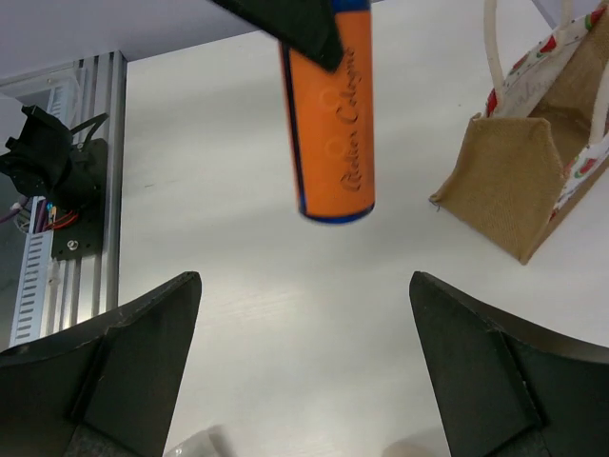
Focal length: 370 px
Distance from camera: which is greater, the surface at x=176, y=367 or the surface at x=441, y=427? the surface at x=441, y=427
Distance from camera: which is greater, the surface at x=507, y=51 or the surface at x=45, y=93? the surface at x=45, y=93
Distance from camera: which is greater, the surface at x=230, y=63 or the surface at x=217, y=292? the surface at x=230, y=63
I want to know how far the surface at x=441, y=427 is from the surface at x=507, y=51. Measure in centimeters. approx. 54.9 centimetres
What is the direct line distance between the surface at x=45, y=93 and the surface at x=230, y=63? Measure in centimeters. approx. 34.5 centimetres
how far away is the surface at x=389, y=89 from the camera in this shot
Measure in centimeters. approx. 57.1 centimetres
